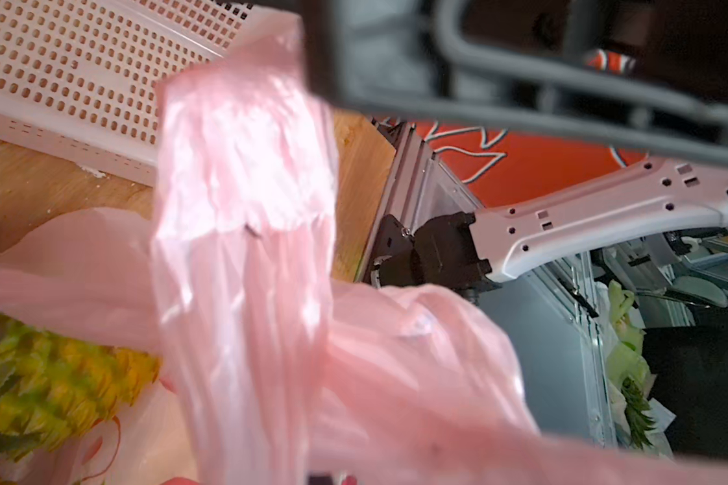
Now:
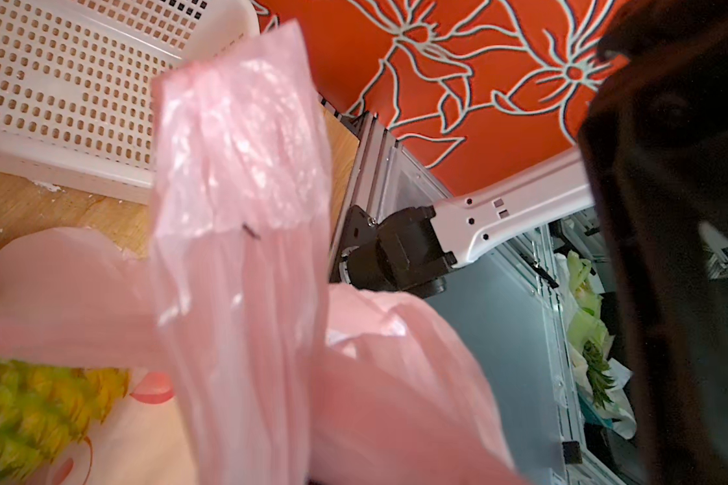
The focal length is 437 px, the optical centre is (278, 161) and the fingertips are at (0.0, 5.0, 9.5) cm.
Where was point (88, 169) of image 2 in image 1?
[135, 156]
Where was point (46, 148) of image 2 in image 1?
[96, 134]
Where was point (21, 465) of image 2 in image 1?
[48, 433]
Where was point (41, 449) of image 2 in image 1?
[68, 421]
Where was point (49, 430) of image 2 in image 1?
[76, 402]
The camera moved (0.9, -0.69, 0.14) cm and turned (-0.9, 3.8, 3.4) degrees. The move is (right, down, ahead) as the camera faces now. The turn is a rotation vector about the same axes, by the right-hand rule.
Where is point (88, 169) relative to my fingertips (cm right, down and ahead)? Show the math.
Same point in image 1: (135, 156)
Lens distortion: small
Corrected for the turn = (135, 156) rotated by (0.9, -3.8, -3.4) degrees = (102, 159)
Disparity in x = 102 − 88 = 14 px
Pixels from centre = 102 − 278 = -176 px
Depth = (focal length × move right − pixels from centre × move ahead) / disparity = (437 × 0.9 − (-176) × 0.14) / 14 = (393.3 − (-24.64)) / 14 = 417.94 / 14 = 29.9 cm
Right of the camera = (x − centre x) × depth / focal length = (88 − 278) × 29.9 / 437 = -13.0 cm
Down from the camera = (y − centre y) × depth / focal length = (169 − 161) × 29.9 / 437 = 0.5 cm
Offset = (right, down, depth) − fingertips = (-13.0, 0.5, 29.9) − (0.0, 5.0, 9.5) = (-13.0, -4.5, 20.4) cm
Between the fingers? no
